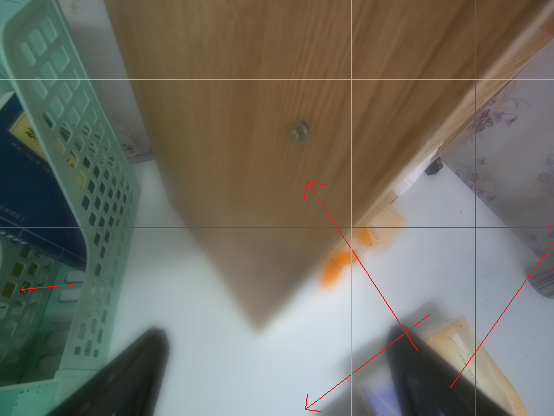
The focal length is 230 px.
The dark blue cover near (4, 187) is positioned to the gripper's left.
